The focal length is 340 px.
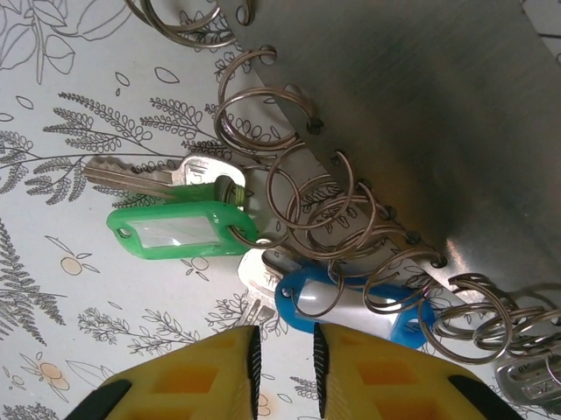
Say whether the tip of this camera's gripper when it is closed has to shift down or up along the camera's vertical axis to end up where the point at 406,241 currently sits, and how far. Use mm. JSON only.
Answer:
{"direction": "up", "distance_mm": 27}

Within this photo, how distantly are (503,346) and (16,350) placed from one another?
0.195m

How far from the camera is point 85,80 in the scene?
94 mm

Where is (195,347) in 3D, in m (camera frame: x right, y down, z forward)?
(-0.019, 0.031, 0.076)

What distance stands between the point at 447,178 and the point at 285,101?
0.148 feet

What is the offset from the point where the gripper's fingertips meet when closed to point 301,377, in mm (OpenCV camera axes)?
(5, 26, 32)

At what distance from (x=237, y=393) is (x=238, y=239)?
0.045m

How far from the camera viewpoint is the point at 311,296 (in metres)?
0.103

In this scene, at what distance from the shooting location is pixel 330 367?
72mm

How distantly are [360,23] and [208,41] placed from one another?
3.7cm

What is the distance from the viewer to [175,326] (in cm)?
12.7

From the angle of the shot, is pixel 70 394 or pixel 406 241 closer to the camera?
pixel 406 241

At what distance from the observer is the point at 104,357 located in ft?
0.469

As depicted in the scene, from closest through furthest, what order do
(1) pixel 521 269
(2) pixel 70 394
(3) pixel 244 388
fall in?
(3) pixel 244 388 → (1) pixel 521 269 → (2) pixel 70 394

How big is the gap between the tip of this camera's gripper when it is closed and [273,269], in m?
0.022

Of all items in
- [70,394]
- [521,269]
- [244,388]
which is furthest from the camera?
[70,394]

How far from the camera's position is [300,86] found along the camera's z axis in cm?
8.4

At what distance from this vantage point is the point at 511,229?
0.088m

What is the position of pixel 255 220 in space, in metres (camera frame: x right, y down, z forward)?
(-0.008, 0.003, 0.102)

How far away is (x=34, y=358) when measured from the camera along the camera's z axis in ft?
0.502

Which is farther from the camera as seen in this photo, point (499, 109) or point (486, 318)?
point (486, 318)

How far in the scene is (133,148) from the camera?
10.0 cm

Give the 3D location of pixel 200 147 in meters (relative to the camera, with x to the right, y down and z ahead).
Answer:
(-0.023, -0.017, 0.096)

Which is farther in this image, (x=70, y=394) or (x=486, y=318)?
(x=70, y=394)

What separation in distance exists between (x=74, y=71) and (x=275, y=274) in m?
0.082

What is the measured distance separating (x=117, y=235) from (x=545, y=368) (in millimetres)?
138

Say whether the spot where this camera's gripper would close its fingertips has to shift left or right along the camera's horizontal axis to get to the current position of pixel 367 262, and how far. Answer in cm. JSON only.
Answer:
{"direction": "right", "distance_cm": 2.4}
